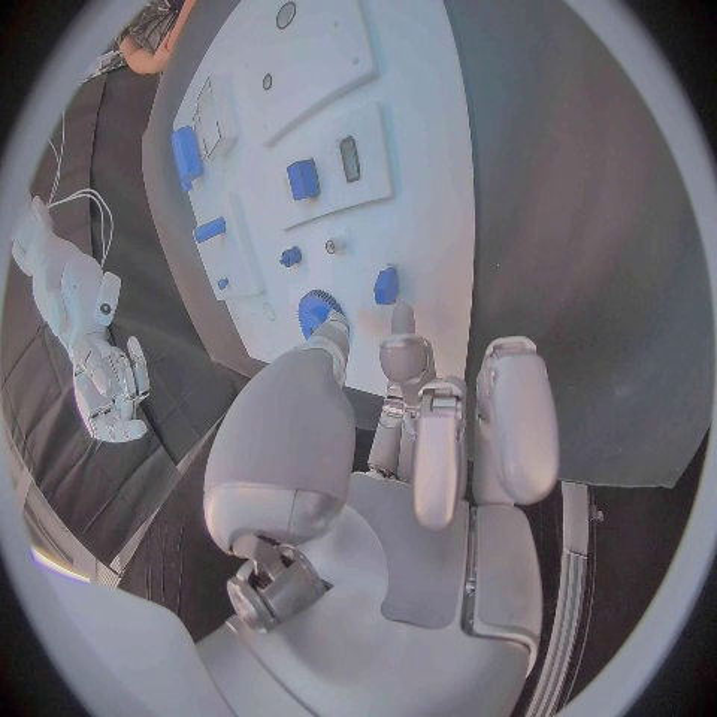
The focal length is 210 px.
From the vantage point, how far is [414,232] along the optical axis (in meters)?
0.128

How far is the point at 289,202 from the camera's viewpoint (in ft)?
0.499

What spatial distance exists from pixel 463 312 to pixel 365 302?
0.276ft

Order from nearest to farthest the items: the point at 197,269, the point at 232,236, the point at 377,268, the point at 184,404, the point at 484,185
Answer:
the point at 484,185
the point at 377,268
the point at 232,236
the point at 197,269
the point at 184,404

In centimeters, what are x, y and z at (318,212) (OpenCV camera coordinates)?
(-3.5, -9.7, 14.5)

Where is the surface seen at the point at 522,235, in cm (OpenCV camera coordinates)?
(10.2, -6.5, 9.6)

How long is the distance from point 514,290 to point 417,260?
0.240 feet

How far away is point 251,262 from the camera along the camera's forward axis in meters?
0.213

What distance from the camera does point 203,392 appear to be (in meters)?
1.126

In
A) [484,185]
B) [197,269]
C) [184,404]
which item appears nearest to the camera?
[484,185]

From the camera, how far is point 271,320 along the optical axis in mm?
268

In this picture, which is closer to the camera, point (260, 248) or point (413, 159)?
point (413, 159)

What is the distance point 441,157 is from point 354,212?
0.071 m

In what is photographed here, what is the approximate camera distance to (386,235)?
138 mm

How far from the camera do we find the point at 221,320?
389 mm

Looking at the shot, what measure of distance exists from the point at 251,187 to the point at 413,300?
0.624ft

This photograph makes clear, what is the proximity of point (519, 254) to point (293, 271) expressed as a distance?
202 mm

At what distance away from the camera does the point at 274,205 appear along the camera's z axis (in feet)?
0.536

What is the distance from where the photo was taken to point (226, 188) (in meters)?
0.180

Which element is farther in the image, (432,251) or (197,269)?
(197,269)

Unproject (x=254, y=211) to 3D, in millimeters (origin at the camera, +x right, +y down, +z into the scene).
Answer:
(-117, -131, 178)

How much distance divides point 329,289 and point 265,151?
12.7cm
